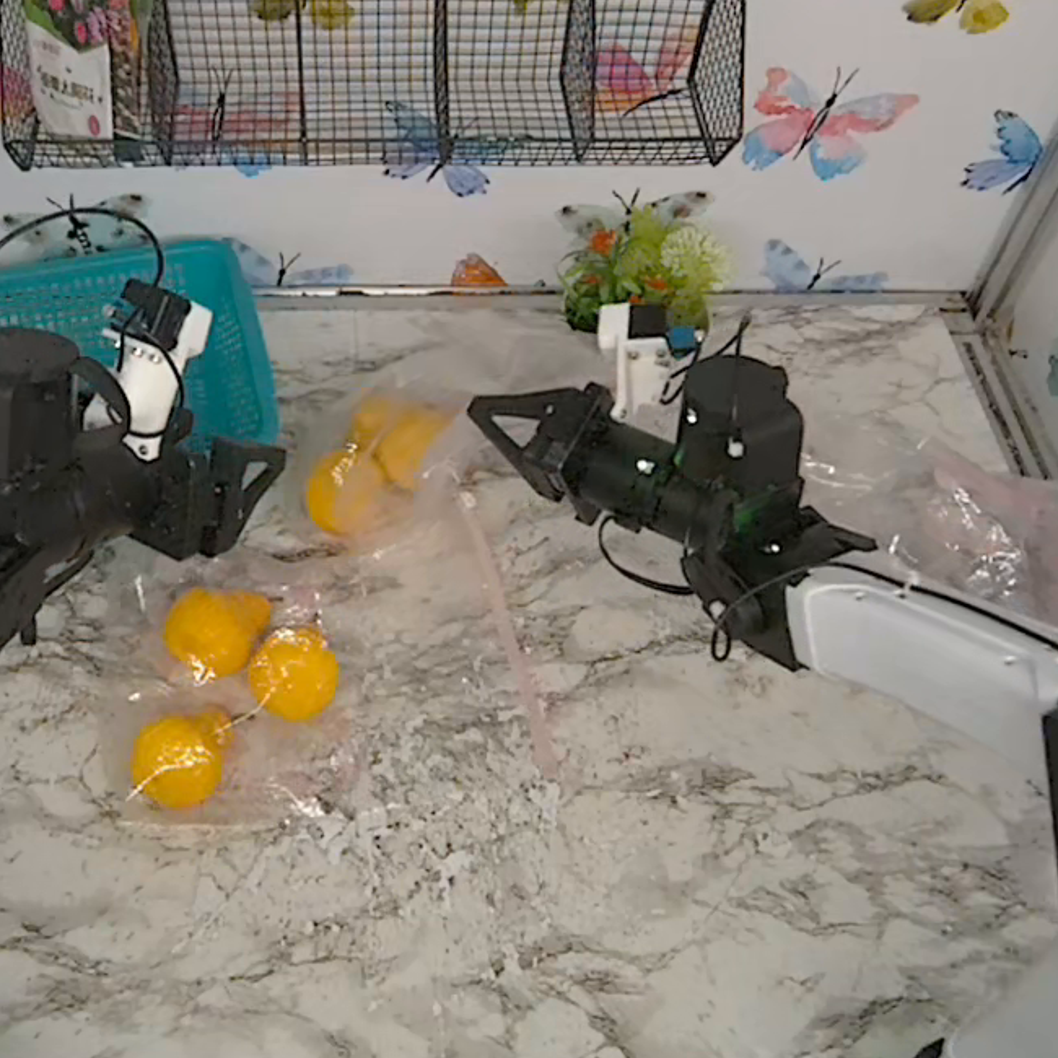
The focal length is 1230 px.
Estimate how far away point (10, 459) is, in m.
0.576
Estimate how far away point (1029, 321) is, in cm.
121.9
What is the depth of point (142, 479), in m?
0.670
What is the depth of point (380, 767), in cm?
92.7
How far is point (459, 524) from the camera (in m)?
1.035
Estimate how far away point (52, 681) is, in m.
0.974
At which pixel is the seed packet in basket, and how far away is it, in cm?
(72, 4), 90.8 cm
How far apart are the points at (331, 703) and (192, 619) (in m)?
0.125
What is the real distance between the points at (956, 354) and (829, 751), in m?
0.469
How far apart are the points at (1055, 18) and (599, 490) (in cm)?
62.3
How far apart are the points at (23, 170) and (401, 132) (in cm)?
35.1
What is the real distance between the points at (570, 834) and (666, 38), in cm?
62.8
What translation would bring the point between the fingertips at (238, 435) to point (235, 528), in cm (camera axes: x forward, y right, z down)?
-7.3, 0.5, 5.2
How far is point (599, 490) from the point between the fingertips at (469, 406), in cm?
12.0
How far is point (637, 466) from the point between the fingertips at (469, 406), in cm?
13.7
